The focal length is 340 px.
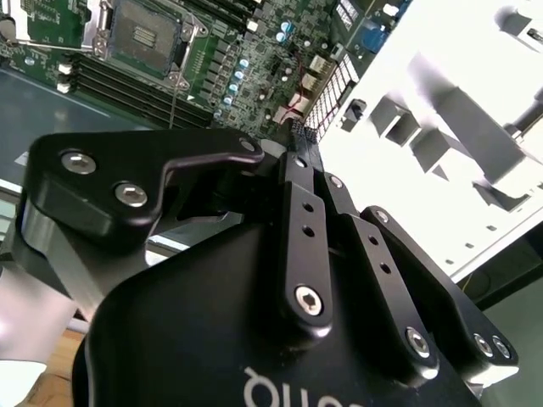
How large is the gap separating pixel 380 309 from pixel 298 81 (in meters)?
0.28

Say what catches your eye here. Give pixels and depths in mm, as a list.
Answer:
- socket [140,35]: 305 mm

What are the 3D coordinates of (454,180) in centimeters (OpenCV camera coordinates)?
(22.5, -2.7, 40.8)

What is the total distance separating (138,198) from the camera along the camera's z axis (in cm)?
7.4

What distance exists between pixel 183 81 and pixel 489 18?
0.29 meters

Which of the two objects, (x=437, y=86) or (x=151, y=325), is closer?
(x=151, y=325)

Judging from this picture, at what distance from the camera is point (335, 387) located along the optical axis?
0.07m

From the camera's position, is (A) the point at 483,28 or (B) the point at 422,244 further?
(B) the point at 422,244

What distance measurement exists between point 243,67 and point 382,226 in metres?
0.24

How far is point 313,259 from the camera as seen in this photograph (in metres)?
0.08

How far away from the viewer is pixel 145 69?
326 mm

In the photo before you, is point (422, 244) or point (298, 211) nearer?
point (298, 211)

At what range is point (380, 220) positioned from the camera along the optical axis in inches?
4.94

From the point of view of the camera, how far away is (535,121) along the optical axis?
34.0cm

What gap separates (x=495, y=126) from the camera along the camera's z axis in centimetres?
27.2

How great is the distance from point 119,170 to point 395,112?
1.001 ft

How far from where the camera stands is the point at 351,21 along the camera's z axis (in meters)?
0.21

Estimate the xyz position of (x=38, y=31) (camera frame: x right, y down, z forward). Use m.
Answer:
(-0.216, -0.160, 0.311)
